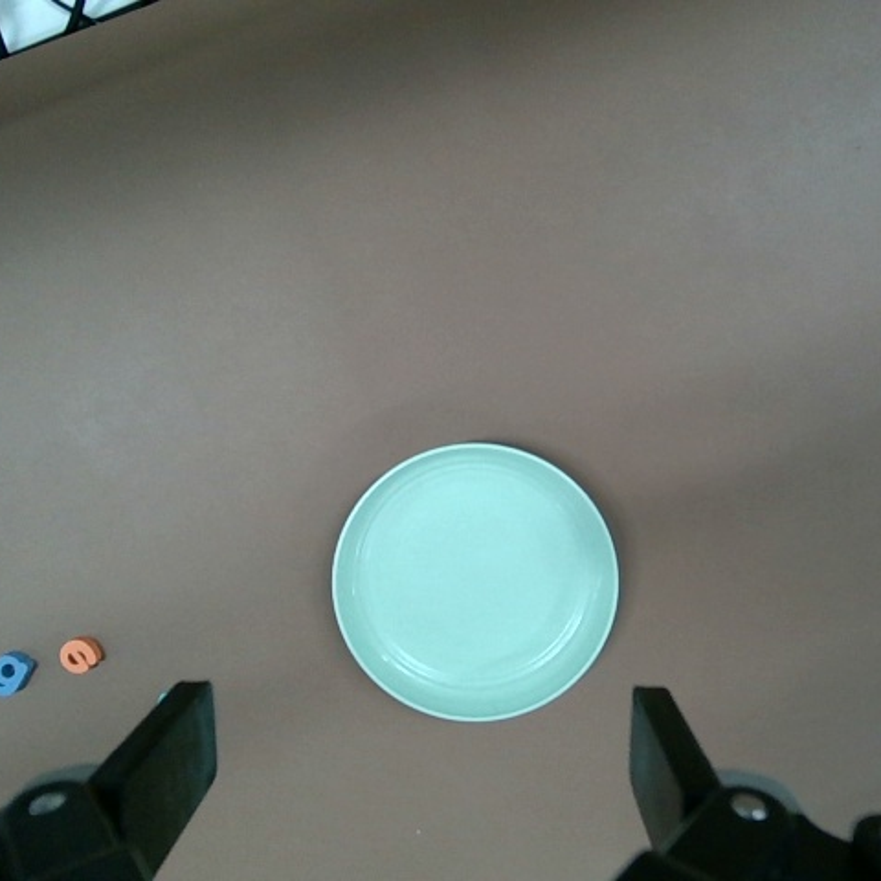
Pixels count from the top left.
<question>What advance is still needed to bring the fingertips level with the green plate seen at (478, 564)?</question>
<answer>34.2 centimeters</answer>
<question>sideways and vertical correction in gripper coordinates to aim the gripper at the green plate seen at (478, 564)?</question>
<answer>1.5 centimeters right, then 6.7 centimeters down</answer>
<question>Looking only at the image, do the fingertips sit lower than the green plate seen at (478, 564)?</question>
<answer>yes</answer>
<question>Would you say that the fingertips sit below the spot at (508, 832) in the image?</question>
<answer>no</answer>
